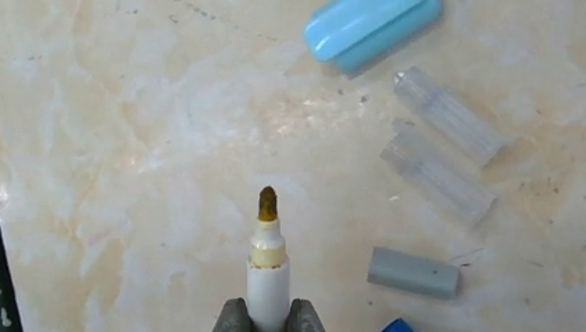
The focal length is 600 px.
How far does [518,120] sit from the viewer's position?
0.21m

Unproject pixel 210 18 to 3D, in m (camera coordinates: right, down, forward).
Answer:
(-0.031, -0.054, 0.231)

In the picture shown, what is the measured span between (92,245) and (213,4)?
0.342 ft

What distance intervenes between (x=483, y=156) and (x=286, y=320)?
10.9cm

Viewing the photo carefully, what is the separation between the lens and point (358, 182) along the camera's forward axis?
21.8cm

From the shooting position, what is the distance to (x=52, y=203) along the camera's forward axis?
0.24 metres

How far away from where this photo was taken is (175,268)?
23.0cm

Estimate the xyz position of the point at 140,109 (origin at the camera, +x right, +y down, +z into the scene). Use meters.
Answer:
(-0.059, -0.021, 0.235)

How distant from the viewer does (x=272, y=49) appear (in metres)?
0.23

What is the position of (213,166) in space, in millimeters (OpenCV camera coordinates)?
(-30, 0, 229)

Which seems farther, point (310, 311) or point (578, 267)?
point (578, 267)

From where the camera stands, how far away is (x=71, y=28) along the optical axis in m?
0.24

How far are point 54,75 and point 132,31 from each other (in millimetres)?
37

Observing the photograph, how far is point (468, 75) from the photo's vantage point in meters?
0.21

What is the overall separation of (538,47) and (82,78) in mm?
169

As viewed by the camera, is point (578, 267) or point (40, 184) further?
point (40, 184)

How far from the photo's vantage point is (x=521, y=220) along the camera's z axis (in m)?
0.21

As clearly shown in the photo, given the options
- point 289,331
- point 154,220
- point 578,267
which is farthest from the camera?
point 154,220

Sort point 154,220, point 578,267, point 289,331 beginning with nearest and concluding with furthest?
point 289,331, point 578,267, point 154,220

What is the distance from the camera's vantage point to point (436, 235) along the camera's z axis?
0.694 ft

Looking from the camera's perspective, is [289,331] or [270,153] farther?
[270,153]

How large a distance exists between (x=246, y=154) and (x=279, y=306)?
0.11 metres

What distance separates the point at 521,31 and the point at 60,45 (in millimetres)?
172
